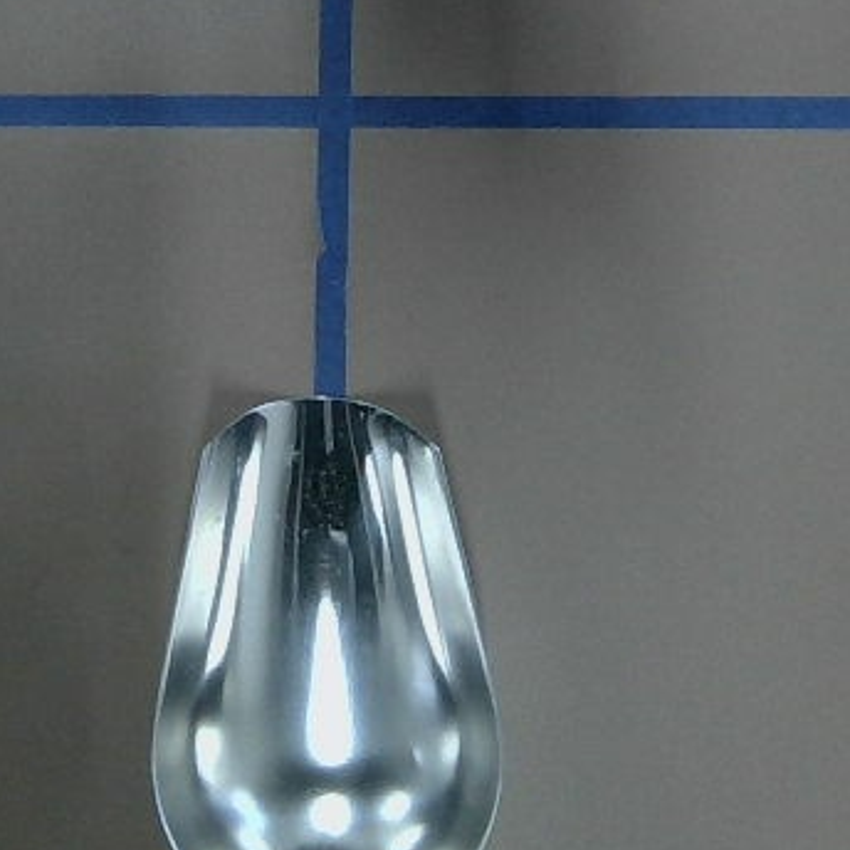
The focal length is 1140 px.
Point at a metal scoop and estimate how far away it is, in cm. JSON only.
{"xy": [327, 685], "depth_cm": 33.3}
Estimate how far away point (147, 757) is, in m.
0.360
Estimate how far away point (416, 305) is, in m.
0.356
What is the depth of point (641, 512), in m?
0.353
